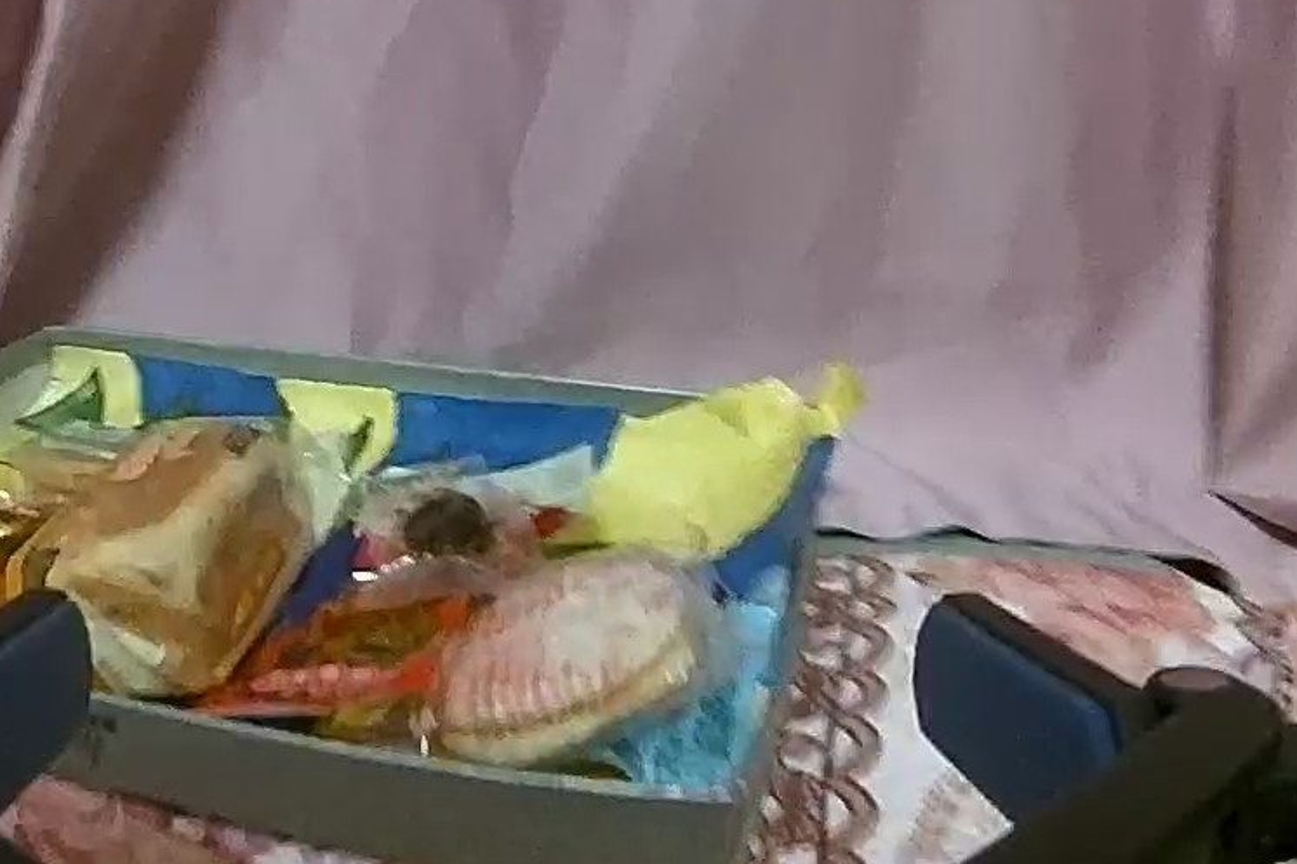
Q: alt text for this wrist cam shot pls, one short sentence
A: Gripper poised over an open container of assorted wrapped goods.
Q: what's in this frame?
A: A grey-rimmed box of mixed packaged items, including a bright yellow one and a ridged pale pink one, sits between two dark blue gripper pads in front of a pinkish curtain.
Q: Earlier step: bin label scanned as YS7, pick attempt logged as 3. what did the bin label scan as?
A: YS7
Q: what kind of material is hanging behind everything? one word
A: Fabric
Q: Width of the object at x=572, y=663 please. In millimetres, please. Answer in a sentence.
A: The real-world width of the object at x=572, y=663 is close to 78 millimetres.
